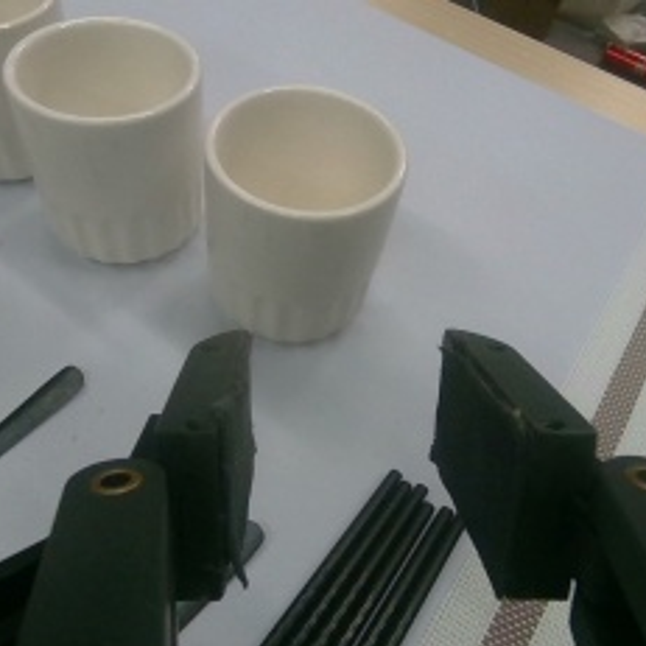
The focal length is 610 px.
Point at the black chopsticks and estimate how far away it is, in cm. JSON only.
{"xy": [367, 577], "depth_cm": 17.7}
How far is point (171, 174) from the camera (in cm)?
21.0
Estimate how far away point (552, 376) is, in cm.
22.8
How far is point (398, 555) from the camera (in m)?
0.181
